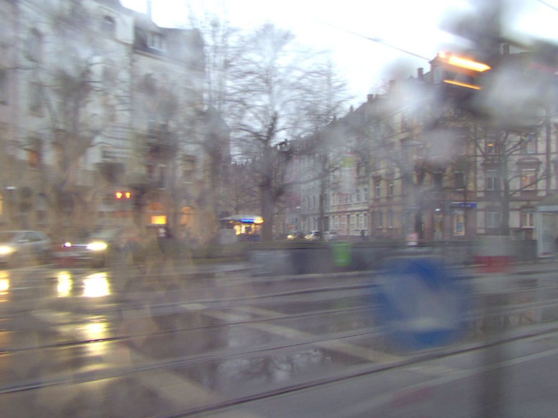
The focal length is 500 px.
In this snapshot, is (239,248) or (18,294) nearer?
(18,294)

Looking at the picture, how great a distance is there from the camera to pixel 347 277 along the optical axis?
3.45 metres

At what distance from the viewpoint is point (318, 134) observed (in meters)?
29.5

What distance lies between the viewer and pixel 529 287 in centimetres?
333

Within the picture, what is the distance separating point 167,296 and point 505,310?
24.8ft

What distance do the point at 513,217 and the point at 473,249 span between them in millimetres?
725

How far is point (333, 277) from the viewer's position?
343cm

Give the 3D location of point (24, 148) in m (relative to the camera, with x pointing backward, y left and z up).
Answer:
(-31.42, 16.42, 3.74)

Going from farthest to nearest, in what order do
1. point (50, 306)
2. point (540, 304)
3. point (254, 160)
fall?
point (254, 160), point (50, 306), point (540, 304)

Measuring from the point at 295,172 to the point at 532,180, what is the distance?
30.3m

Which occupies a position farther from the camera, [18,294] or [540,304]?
[18,294]

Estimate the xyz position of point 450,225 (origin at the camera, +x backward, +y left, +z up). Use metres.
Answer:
(-3.24, -1.07, -0.10)

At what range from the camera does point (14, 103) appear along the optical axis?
30615 millimetres

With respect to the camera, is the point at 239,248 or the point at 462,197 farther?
the point at 239,248

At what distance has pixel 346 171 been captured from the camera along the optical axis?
14653 mm

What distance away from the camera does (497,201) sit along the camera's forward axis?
3.79 metres

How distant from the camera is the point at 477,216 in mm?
3638

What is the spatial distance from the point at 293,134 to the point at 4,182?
702 inches

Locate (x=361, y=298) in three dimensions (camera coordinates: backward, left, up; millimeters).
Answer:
(-3390, -544, -575)

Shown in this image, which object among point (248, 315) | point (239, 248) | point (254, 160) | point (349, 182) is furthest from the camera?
point (254, 160)

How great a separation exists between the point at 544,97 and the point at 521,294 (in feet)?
4.22

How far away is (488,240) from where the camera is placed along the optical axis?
11.1 feet

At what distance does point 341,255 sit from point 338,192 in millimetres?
11418
